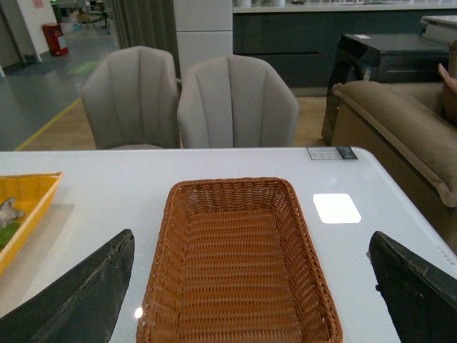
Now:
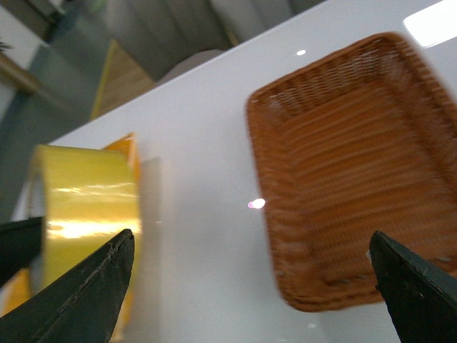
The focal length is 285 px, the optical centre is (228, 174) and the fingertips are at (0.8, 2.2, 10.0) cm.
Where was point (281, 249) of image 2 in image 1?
[153, 306]
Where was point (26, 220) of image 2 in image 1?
out of view
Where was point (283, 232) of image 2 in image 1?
[161, 293]
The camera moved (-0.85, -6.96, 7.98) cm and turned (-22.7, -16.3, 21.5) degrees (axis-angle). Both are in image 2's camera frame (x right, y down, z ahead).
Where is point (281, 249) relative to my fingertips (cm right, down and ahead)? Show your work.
In image 1: (153, 306)
Lens distortion: small
Corrected for the turn = (153, 306) rotated by (22.7, 16.3, -21.5) degrees = (266, 187)
Shift in y = 187 - 249 = -62 px
Pixels from centre = 187 - 174 = 13 px
Depth = (focal length * move down - pixels from centre * move ahead) / shift = (285 * (-6.96) - 13 * 7.98) / (-62) = (-1983.6 - 103.74) / (-62) = -2087.34 / (-62) = 33.7 cm
Right of the camera = (x - centre x) * depth / focal length = (281 - 228) * 33.7 / 285 = 6.3 cm
Down from the camera = (y - centre y) * depth / focal length = (249 - 174) * 33.7 / 285 = 8.9 cm
From the fingertips = (right, down, depth) - fingertips = (6.3, 8.9, 33.7) - (0.8, 2.2, 10.0) = (5.5, 6.7, 23.7) cm
Between the fingers? no
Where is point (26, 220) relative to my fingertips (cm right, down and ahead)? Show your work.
In image 1: out of view, so can't triangulate
Estimated depth ≈ 19.5 cm
Right of the camera ≈ -14.0 cm
Down from the camera ≈ 3.2 cm
From the fingertips = (right, down, depth) - fingertips = (-14.0, 3.2, 19.5) - (0.8, 2.2, 10.0) = (-14.8, 1.0, 9.5) cm
Between the fingers? no
